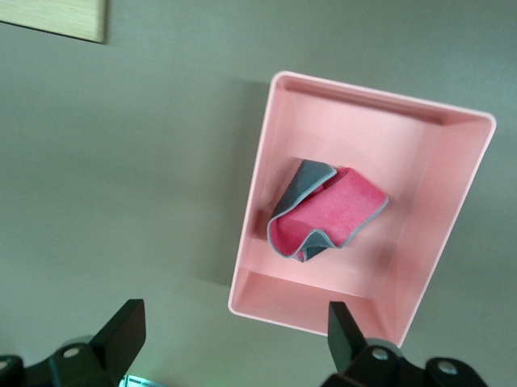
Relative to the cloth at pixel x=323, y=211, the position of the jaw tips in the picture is lower.
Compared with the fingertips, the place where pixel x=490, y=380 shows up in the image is lower.
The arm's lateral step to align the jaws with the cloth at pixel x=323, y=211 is 4.1 in to the right.
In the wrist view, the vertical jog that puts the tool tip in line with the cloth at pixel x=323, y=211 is 0.1 in up.
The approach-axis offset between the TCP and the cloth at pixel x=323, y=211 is 11.2 in.
